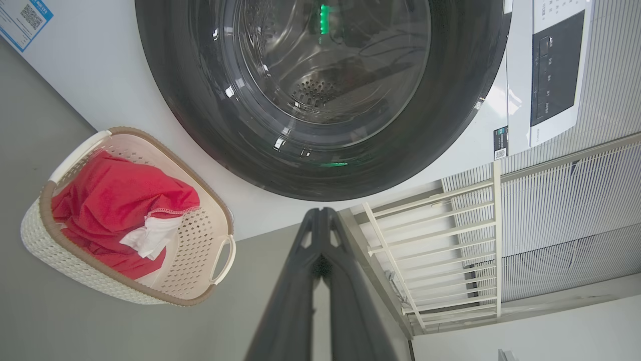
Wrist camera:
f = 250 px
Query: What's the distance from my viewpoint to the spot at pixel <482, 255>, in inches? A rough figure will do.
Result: 72 inches from the camera.
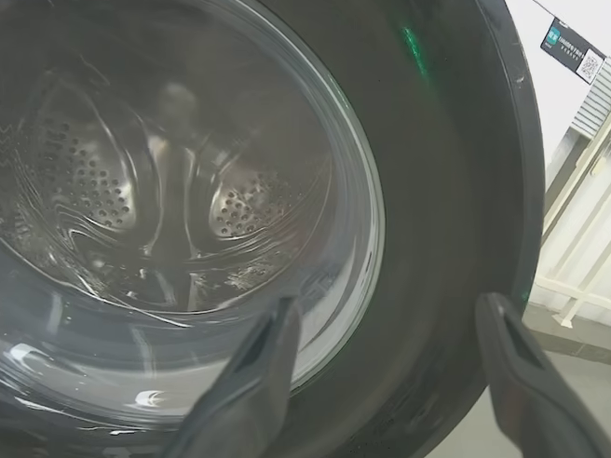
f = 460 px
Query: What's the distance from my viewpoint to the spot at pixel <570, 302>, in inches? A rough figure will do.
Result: 66 inches from the camera.
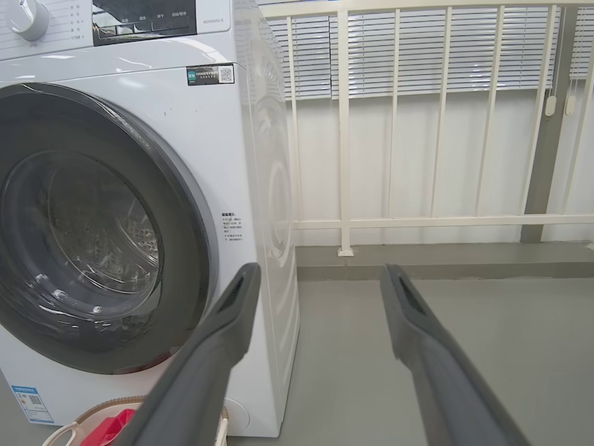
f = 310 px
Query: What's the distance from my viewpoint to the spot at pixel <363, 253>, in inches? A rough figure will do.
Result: 55 inches from the camera.
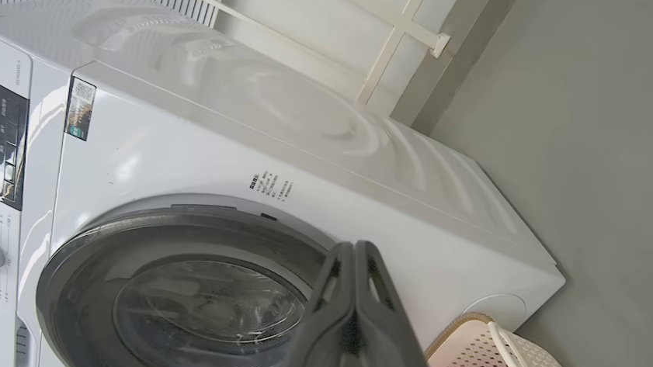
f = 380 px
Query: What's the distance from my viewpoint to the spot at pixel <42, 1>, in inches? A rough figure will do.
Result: 20 inches from the camera.
